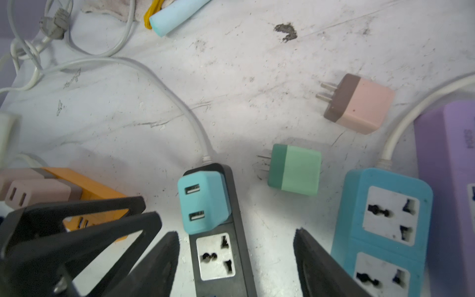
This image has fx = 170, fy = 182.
Reading this image like a line of Arabic text, which would you reach first, the teal cube charger @ x=203, y=203 or the blue power strip @ x=385, y=218? the blue power strip
To stop the teal cube charger @ x=203, y=203 from being pushed sideways into the blue power strip @ x=385, y=218, which side of the teal cube charger @ x=203, y=203 should a stopper go on, left or right, as the camera sees it? right
